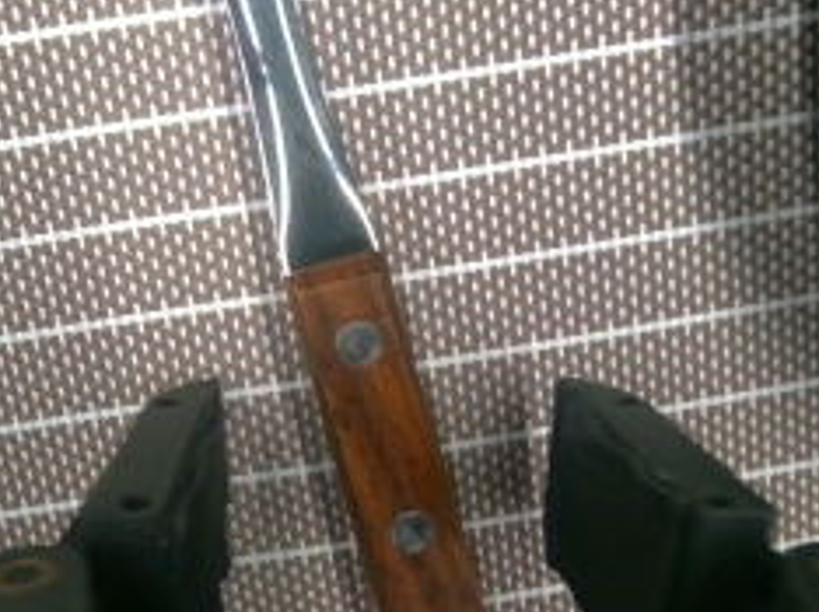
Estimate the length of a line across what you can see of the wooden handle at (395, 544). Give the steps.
Actual size ≈ 1.5 cm
Edges: (360, 555), (461, 526)
Apparent size = √((461 − 360)² + (555 − 526)²) = 105 px
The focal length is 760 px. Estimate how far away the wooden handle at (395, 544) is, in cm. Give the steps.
Distance = focal length × actual size / apparent size = 760 × 1.5 / 105 = 10.9 cm
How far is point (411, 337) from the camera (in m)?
0.110
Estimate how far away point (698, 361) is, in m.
0.113
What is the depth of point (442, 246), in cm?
10.7
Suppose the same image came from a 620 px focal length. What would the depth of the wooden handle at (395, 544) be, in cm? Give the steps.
Distance = focal length × actual size / apparent size = 620 × 1.5 / 105 = 8.9 cm
